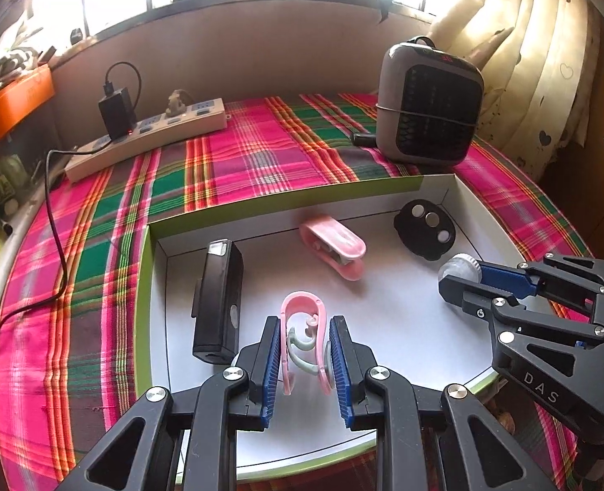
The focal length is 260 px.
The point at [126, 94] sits 25 cm from the camera.
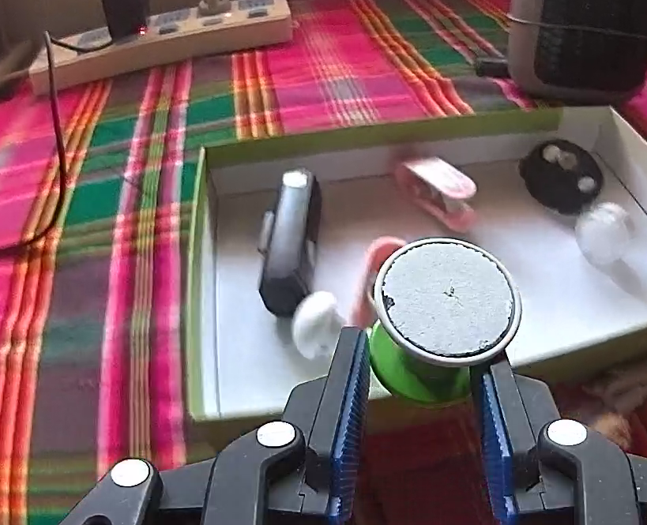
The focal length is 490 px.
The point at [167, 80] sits 37 cm from the camera.
